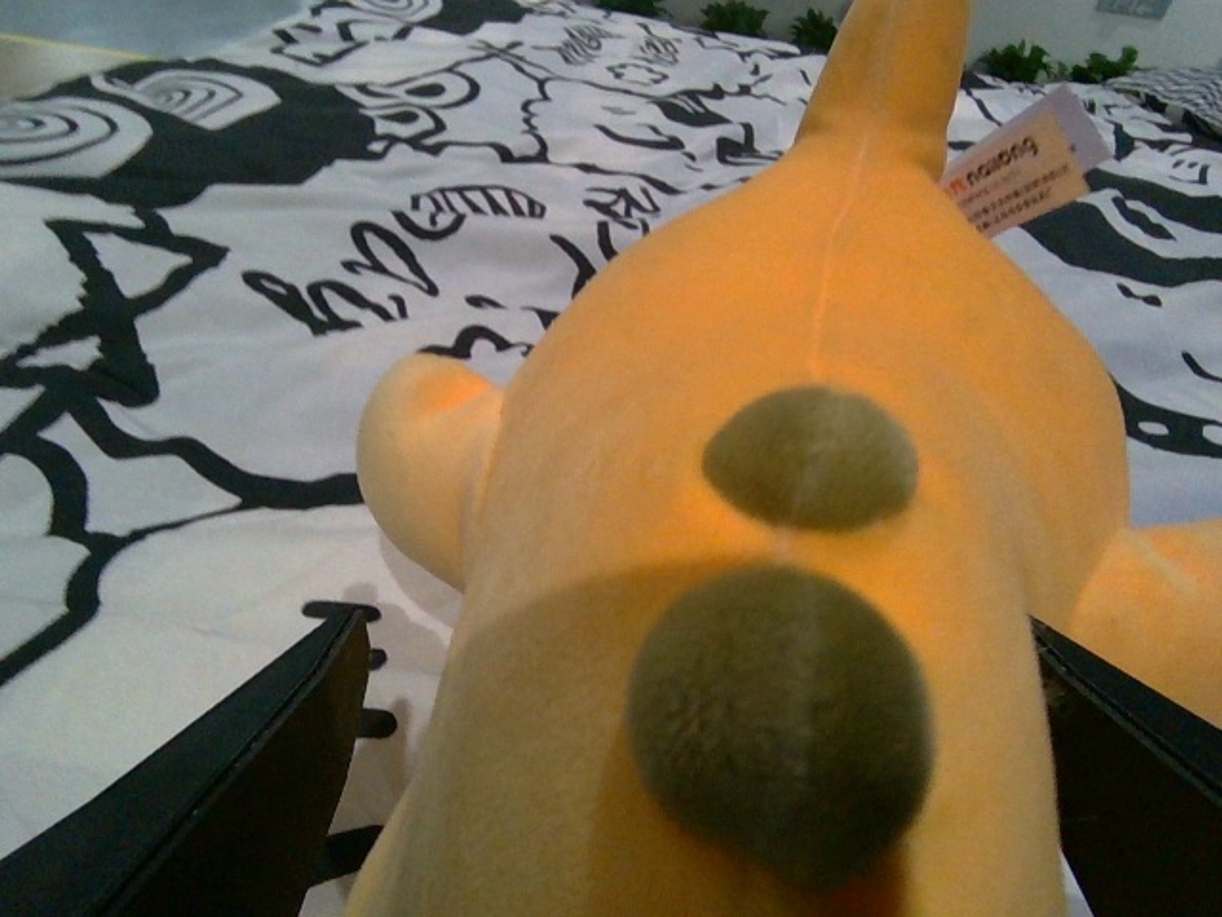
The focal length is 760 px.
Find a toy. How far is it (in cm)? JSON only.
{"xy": [823, 266], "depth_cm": 12.2}
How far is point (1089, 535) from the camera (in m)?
0.12
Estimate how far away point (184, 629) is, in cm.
18.5
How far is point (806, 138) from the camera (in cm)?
16.9
